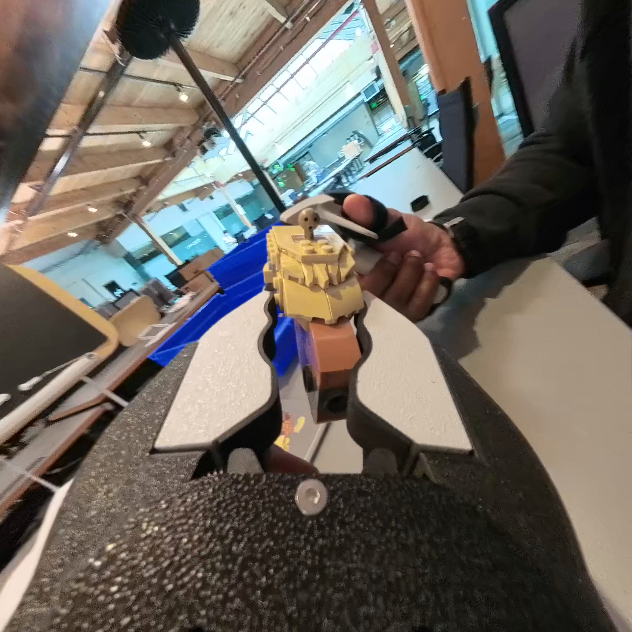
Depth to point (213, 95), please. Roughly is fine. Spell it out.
one hundred thirty centimetres
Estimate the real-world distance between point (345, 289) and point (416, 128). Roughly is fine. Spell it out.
four hundred ninety-four centimetres
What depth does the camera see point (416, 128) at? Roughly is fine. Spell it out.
three hundred ninety-two centimetres
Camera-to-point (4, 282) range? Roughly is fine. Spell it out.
forty-seven centimetres
